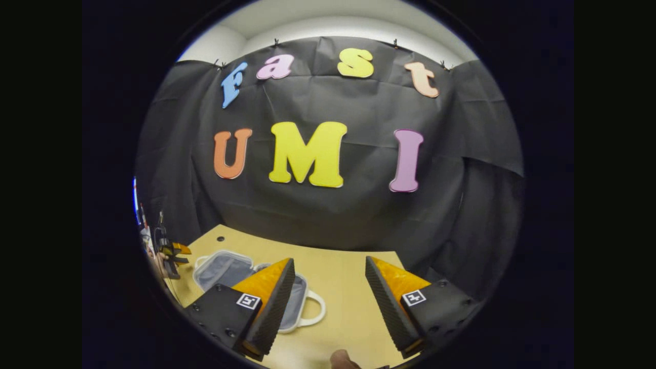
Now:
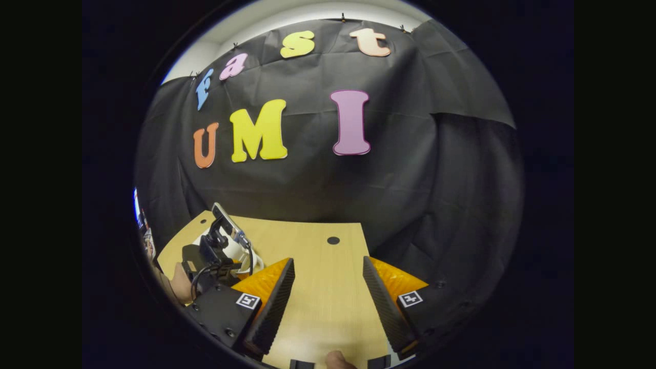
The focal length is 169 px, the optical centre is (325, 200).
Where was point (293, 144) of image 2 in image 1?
[349, 175]
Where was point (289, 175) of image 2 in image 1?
[341, 205]
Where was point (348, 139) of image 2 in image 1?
[403, 177]
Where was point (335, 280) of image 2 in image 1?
hidden
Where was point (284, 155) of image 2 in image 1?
[338, 184]
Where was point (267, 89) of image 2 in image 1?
[323, 107]
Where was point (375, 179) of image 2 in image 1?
[415, 213]
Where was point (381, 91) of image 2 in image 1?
[431, 134]
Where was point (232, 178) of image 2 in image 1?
[267, 198]
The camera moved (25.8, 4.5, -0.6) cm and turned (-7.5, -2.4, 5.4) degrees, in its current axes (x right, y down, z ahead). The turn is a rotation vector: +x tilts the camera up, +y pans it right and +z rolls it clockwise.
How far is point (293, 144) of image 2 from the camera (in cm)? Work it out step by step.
Same point in image 1: (349, 175)
Lens distortion: too large to triangulate
Depth by eye: about 72.6 cm
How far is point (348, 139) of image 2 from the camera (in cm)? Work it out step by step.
Same point in image 1: (403, 177)
Lens distortion: too large to triangulate
Depth by eye: about 69.1 cm
